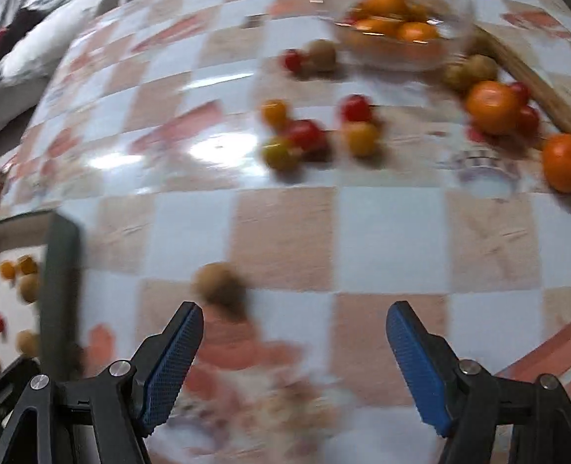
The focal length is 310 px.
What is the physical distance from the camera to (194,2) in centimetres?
29.6

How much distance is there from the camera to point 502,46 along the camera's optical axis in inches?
6.85

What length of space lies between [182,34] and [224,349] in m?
0.319

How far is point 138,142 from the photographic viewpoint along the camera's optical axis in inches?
9.24

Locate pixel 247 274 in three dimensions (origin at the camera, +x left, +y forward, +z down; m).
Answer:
(0.023, 0.179, 0.025)

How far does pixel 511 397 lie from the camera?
5.5 centimetres

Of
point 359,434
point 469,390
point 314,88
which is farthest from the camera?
point 314,88

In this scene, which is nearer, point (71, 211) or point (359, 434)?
point (359, 434)

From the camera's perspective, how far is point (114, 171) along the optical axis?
0.233m

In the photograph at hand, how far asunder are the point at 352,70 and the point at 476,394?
0.222 meters

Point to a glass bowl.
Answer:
(459,6)

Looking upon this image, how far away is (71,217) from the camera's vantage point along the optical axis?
23.2 cm

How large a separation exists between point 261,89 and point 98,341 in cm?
23.2

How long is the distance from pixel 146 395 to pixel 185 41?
328 millimetres

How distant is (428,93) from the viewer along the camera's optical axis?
0.186 m

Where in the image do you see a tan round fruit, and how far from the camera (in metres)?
(219, 283), 0.161 metres

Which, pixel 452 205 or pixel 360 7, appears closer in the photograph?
pixel 452 205

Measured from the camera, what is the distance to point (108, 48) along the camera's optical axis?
1.048 feet

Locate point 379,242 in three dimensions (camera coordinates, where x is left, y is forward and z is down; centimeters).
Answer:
(-5.3, 16.6, 0.6)
